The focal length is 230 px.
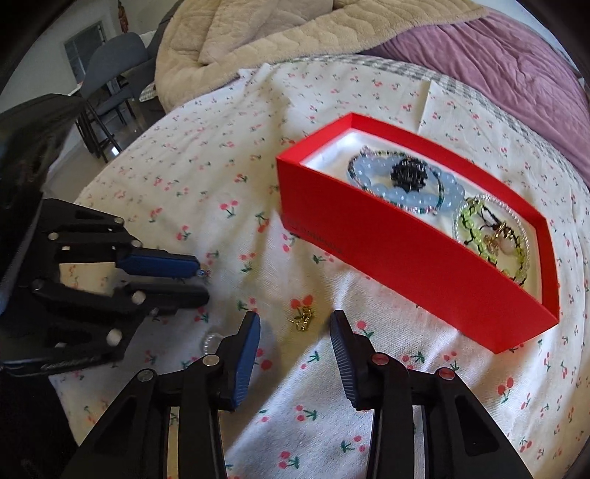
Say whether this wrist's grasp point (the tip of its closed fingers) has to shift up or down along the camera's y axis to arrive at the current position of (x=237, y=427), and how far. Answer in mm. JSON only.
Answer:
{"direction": "down", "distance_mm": 53}

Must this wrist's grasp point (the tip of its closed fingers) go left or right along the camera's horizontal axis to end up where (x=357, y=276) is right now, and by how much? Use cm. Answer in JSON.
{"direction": "right", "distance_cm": 3.6}

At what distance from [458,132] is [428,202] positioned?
0.218 metres

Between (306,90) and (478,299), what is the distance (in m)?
0.337

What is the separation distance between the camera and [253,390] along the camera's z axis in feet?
0.349

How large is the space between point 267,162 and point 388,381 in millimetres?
184

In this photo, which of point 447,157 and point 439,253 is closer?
point 439,253

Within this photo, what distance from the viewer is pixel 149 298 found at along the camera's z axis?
103mm

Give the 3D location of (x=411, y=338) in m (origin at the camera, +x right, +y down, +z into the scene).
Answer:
(0.065, 0.045, 0.111)

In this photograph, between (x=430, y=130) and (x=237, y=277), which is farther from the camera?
(x=430, y=130)

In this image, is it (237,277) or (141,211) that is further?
(141,211)

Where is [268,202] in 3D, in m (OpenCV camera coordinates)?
(-0.020, -0.042, 0.163)

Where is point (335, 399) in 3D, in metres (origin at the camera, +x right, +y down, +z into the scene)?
(0.020, 0.073, 0.100)

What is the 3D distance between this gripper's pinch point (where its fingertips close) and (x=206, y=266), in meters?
0.071

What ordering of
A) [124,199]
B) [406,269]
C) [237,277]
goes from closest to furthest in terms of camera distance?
[406,269] < [237,277] < [124,199]

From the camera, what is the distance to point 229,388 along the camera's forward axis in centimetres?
6.4

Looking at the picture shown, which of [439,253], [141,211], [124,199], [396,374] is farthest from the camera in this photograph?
[124,199]

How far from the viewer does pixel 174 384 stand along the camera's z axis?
62mm

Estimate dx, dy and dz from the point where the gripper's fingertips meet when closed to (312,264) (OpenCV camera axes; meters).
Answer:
(0.009, -0.033, 0.012)

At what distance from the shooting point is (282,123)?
204mm

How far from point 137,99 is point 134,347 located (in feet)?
4.274

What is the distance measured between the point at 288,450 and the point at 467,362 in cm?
11.3

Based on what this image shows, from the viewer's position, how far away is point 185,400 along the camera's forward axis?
5.3 cm

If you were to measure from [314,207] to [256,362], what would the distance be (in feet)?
0.298

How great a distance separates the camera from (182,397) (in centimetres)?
5.4

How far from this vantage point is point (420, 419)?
3.49 inches

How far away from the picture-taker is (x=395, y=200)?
110 mm
